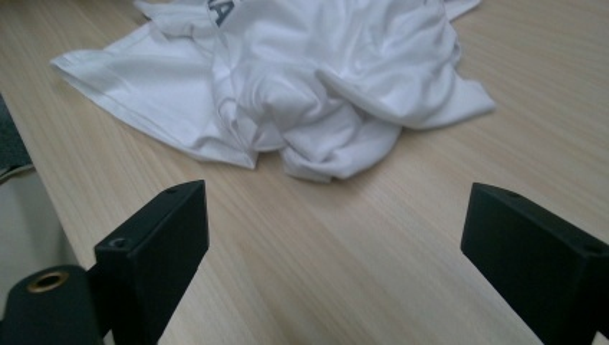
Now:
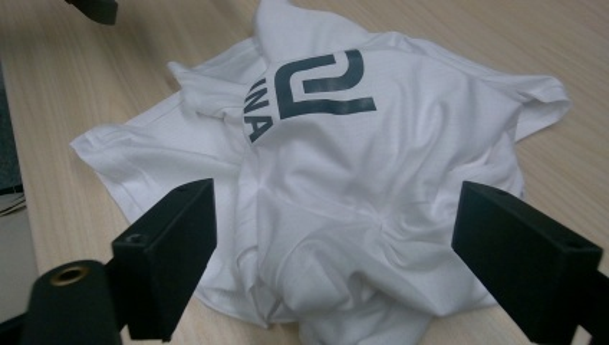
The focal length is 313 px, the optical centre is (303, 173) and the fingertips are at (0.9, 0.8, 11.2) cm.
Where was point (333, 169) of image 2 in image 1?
[292, 34]
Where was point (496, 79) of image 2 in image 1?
out of view
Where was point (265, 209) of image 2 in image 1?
[237, 73]
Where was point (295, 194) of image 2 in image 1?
[262, 58]
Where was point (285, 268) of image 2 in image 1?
[259, 86]
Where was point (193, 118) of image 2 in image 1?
[164, 42]
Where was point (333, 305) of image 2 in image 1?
[305, 106]
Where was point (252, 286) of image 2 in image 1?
[234, 120]
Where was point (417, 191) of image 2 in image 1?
[364, 36]
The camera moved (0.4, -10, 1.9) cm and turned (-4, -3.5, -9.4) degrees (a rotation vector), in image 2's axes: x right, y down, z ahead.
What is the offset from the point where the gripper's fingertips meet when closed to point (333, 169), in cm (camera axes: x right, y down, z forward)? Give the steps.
In image 1: (292, 34)
Lens distortion: small
With the camera's turn undone = (292, 34) rotated by (4, 3.5, 9.4) degrees = (337, 8)
Parallax in y = 8 − 169 = -161 px
Pixels from centre = 8 − 173 = -165 px
Depth = (focal length × move down − pixels from centre × move ahead) ÷ parallax = (313 × (-10) − (-165) × 1.9) ÷ (-161) = (-3130 − (-313.5)) ÷ (-161) = -2816.5 ÷ (-161) = 17.5 cm
Right of the camera = (x − centre x) × depth ÷ focal length = (333 − 303) × 17.5 ÷ 313 = 1.7 cm
Down from the camera = (y − centre y) × depth ÷ focal length = (169 − 173) × 17.5 ÷ 313 = -0.2 cm
Offset = (right, down, depth) − fingertips = (1.7, -0.2, 17.5) − (0.9, 0.8, 11.2) = (0.8, -1.0, 6.3) cm
Would the fingertips close on that exact spot? no
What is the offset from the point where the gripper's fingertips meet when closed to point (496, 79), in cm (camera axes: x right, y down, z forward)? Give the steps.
In image 1: out of view, so can't triangulate
Depth ≈ 24.8 cm
Right of the camera ≈ 15.5 cm
Down from the camera ≈ -7.5 cm
Offset = (right, down, depth) − fingertips = (15.5, -7.5, 24.8) − (0.9, 0.8, 11.2) = (14.6, -8.3, 13.6) cm
Would the fingertips close on that exact spot? no
